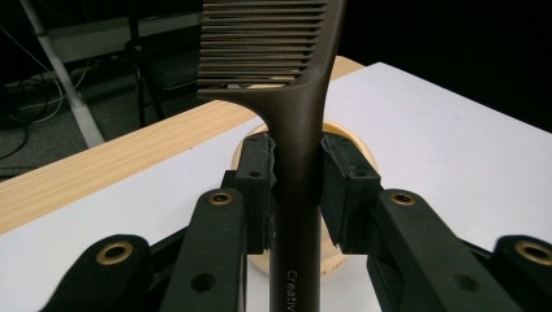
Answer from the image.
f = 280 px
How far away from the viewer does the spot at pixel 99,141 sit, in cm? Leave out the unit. 123.1
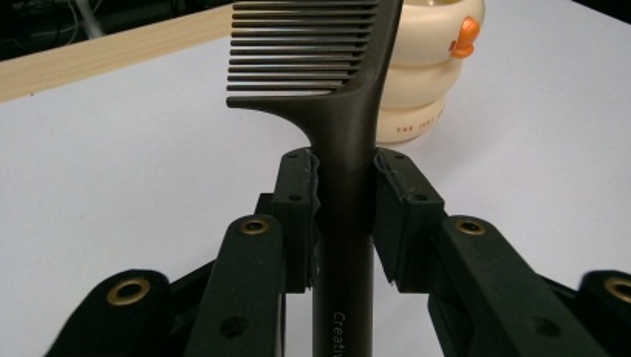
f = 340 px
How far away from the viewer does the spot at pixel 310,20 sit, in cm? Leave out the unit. 9.1
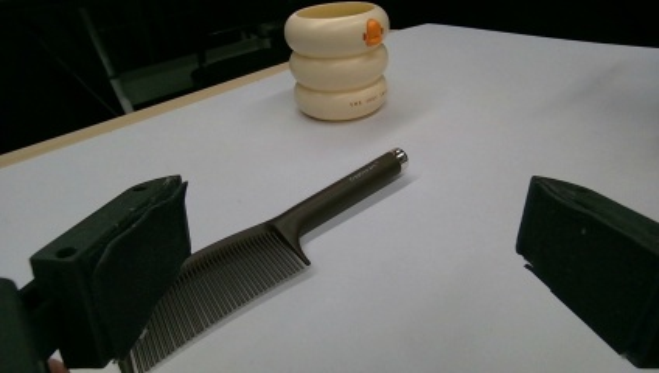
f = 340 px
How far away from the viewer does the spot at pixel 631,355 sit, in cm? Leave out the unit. 6.1
